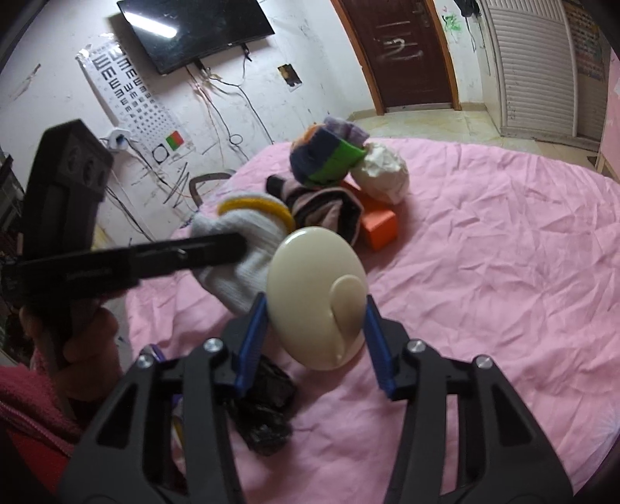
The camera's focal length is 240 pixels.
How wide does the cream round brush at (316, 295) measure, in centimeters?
4.7 centimeters.

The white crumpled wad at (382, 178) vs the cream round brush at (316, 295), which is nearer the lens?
The cream round brush.

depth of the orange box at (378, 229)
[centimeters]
15.8 centimeters.

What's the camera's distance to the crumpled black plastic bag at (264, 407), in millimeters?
87 millimeters.

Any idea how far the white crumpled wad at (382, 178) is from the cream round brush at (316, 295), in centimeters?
10.1 centimeters.

